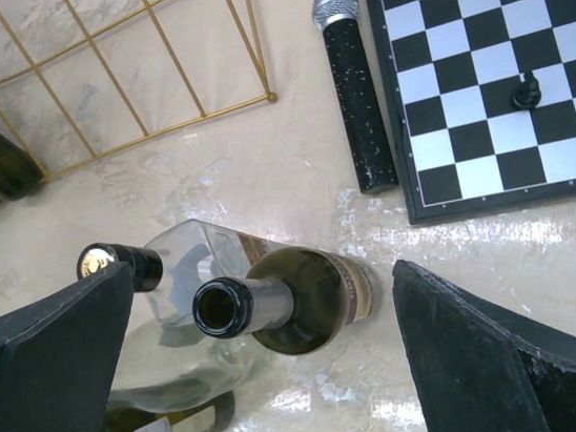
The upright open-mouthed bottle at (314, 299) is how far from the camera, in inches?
That's 11.3 in.
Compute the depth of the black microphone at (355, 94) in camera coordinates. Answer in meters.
That's 0.472 m.
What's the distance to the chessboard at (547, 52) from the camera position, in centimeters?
It's about 43.1 cm away.
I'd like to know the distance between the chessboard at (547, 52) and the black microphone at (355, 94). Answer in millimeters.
Roughly 177 mm.
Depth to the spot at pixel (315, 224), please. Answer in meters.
About 0.502 m from the camera.
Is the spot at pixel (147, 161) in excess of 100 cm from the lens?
No
